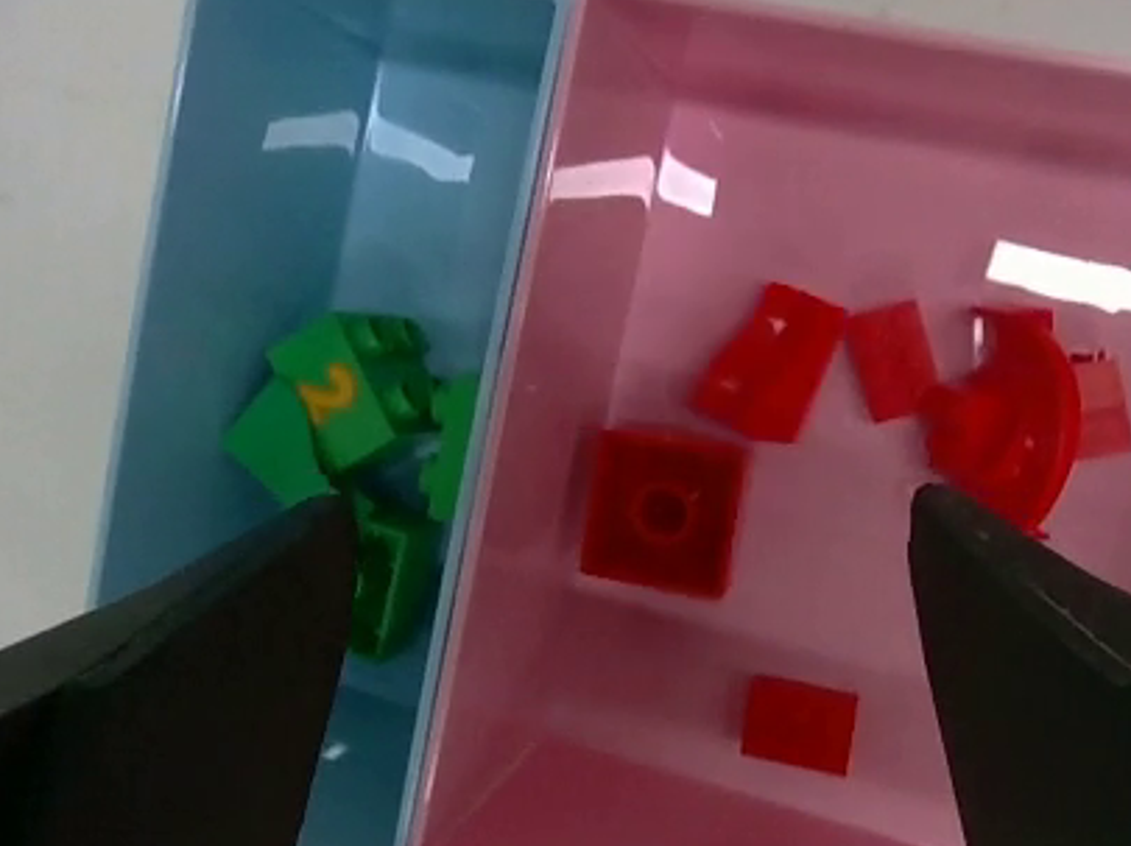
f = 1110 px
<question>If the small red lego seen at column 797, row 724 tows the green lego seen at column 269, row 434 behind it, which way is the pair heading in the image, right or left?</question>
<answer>right</answer>
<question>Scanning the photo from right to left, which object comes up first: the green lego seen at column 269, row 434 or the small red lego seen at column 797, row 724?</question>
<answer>the small red lego</answer>
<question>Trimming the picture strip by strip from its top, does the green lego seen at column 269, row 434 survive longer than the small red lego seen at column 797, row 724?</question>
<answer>no</answer>
